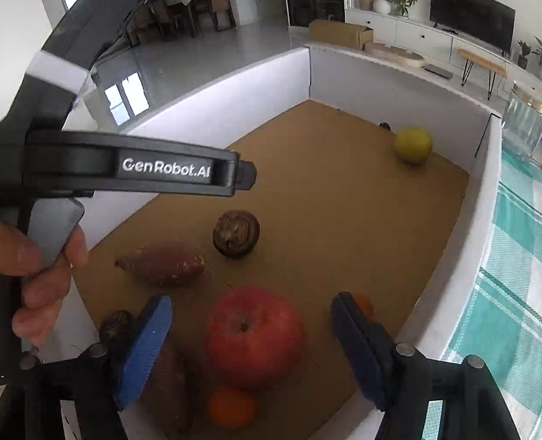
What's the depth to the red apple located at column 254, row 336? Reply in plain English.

Roughly 14.5 centimeters from the viewpoint.

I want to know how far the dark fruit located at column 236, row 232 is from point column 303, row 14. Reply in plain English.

Close to 340.6 centimeters.

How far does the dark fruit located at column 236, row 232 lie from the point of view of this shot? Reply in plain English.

About 21.4 centimeters from the camera.

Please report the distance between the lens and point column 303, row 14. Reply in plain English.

The camera is 249.4 centimeters from point column 303, row 14.

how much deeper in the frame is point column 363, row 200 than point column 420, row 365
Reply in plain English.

About 20.6 centimeters further away.

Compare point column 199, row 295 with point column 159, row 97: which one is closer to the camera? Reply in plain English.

It's point column 199, row 295.

